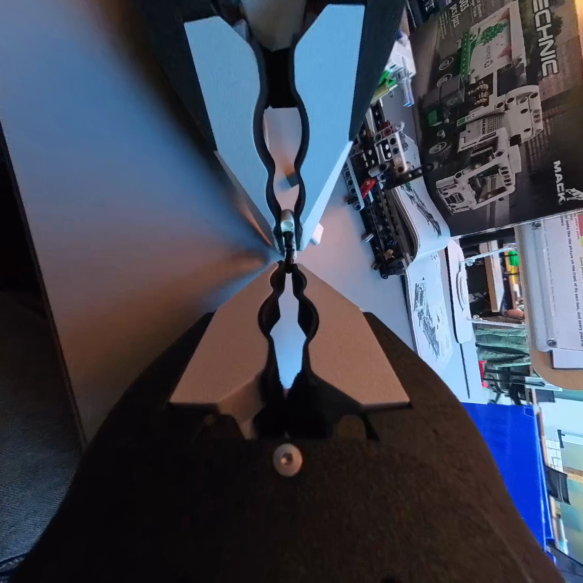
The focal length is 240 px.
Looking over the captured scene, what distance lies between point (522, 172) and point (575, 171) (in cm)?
5.2

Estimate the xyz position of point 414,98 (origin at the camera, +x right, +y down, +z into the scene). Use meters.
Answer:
(0.214, -0.334, 0.424)

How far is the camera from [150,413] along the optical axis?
62 millimetres

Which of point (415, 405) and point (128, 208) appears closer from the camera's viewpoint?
point (415, 405)

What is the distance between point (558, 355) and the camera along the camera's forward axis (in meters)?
0.390

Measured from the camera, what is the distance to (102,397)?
8.9 cm

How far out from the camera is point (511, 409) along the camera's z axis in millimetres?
347

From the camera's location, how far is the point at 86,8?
97 millimetres

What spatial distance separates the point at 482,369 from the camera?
344.1 cm

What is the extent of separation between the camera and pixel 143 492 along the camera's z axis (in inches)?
1.78

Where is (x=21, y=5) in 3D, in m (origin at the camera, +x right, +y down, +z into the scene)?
(-0.093, -0.098, 0.084)

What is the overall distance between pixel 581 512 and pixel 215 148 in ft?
24.875

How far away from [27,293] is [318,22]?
0.592ft

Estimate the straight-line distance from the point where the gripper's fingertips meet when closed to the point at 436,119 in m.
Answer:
0.445

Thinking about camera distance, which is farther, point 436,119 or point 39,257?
point 436,119

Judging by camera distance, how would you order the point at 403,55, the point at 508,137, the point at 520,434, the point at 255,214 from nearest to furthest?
1. the point at 255,214
2. the point at 403,55
3. the point at 520,434
4. the point at 508,137

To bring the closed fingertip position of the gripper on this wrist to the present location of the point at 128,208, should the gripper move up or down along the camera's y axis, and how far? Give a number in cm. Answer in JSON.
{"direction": "up", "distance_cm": 1.9}

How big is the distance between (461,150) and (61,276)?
1.688 feet

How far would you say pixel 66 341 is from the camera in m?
0.083

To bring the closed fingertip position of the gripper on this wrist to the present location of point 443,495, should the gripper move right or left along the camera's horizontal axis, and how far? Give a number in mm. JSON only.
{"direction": "right", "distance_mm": 29}

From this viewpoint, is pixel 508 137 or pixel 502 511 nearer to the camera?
pixel 502 511

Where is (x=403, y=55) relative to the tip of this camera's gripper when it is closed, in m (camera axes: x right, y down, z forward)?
(0.088, -0.167, 0.037)

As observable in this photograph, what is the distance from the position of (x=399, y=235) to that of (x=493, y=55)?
342mm

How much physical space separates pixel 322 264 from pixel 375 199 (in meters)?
0.106

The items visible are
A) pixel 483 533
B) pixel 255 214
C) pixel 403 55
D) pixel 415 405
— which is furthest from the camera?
pixel 403 55

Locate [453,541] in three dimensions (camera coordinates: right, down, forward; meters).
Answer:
(0.026, 0.041, 0.040)

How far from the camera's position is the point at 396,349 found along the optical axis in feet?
0.260
